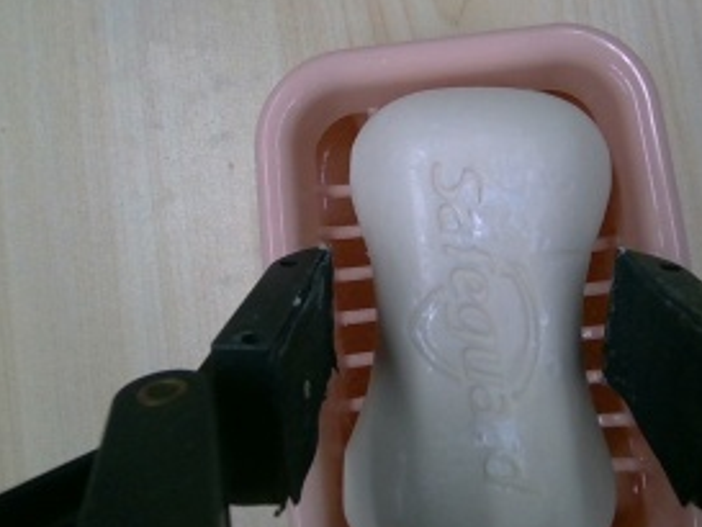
> How far does the camera sit from the pink soap dish near <451, 55> (cm)?
11
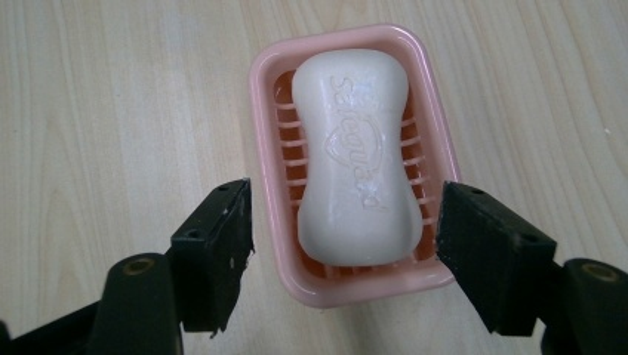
> How far does the camera sit from the pink soap dish near <261, 119> (cm)?
14
